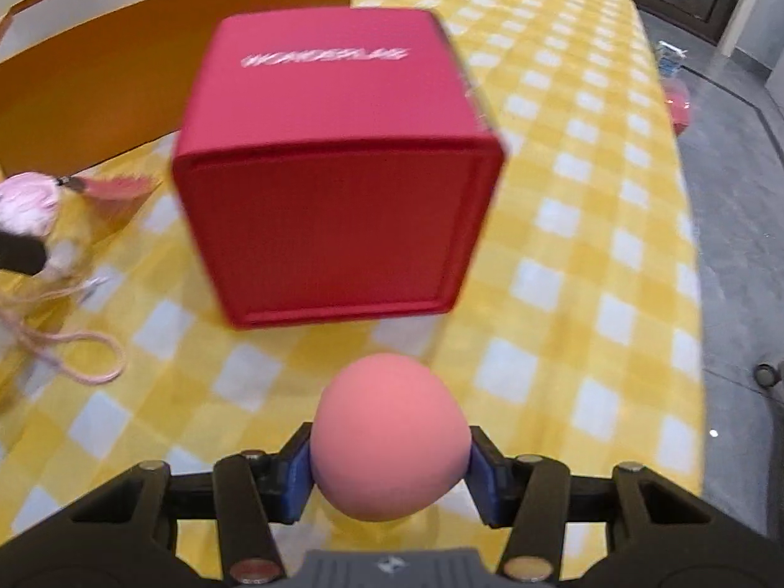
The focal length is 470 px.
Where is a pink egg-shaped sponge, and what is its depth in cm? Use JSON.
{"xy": [391, 439], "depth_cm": 12.0}
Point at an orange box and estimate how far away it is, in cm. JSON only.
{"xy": [84, 74], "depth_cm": 22.8}
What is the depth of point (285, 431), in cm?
19.6
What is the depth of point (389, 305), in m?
0.228
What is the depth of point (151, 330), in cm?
21.5
